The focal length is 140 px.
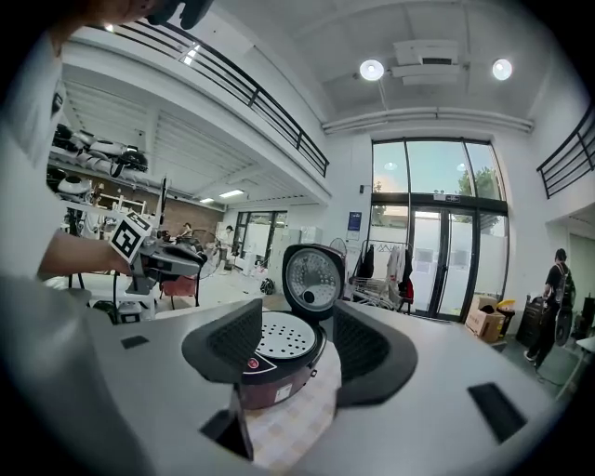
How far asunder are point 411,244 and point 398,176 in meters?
1.660

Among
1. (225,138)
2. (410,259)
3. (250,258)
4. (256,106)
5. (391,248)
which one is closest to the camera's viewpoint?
(225,138)

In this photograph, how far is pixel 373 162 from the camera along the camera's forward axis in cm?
319.1

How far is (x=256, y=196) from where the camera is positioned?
15.792ft

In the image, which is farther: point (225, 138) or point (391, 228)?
point (391, 228)

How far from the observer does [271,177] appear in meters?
3.119

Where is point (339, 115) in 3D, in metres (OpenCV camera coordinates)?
(1.313, -3.747, 3.589)

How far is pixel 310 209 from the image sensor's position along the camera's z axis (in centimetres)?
393.9

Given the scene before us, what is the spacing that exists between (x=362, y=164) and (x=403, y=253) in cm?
242.1

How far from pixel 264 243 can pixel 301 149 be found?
11.315 ft

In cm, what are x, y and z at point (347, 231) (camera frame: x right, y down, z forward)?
(115.5, -5.4, 322.0)

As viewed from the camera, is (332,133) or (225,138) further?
(332,133)

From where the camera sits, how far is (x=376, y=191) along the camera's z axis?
3.143 m

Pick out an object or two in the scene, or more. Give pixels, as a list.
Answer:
- cooker (272, 363)

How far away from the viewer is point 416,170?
103.98 inches

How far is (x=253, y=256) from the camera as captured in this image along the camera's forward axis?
192.01 inches

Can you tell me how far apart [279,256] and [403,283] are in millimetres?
2936

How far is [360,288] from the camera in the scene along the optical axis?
270.7 centimetres
